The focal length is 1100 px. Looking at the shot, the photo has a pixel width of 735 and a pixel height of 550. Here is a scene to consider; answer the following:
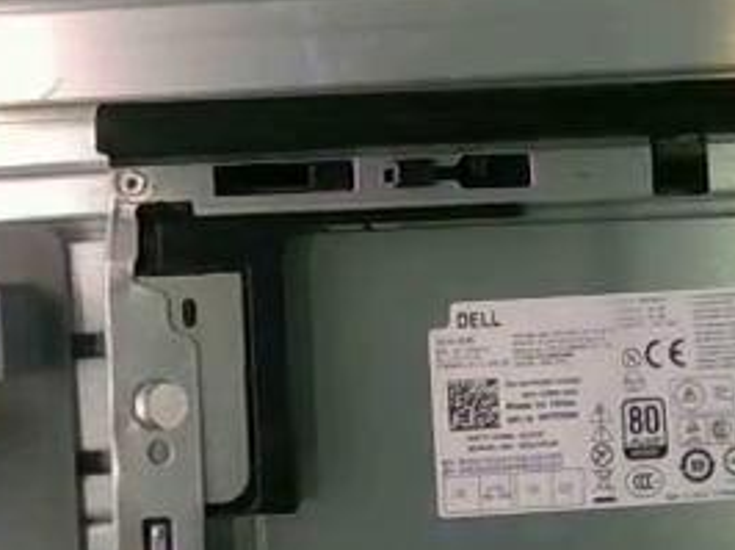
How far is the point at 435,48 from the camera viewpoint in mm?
375

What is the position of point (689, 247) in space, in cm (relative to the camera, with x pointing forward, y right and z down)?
(21.8, 6.4, -0.6)

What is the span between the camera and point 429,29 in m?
0.38

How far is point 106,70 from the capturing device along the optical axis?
373mm

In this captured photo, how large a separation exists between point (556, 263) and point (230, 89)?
188 millimetres

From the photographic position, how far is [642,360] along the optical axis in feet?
0.72

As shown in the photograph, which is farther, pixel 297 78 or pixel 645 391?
pixel 297 78

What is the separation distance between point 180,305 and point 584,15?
22.6 cm

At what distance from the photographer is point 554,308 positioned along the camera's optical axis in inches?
8.58

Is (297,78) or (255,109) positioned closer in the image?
(255,109)

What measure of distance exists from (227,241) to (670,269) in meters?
0.09

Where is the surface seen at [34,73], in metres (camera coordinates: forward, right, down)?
(0.372, -0.114, -0.069)

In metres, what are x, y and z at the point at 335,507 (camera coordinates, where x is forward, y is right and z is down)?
(0.217, -0.006, 0.046)

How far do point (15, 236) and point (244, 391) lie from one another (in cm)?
19.1

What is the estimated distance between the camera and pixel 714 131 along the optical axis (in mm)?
208

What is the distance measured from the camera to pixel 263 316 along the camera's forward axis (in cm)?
20.6

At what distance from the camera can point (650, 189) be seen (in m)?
0.21

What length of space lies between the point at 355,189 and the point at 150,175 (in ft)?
0.13

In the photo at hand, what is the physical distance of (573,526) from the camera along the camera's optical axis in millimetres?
218

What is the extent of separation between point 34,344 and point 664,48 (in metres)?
0.23

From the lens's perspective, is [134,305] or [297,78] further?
[297,78]
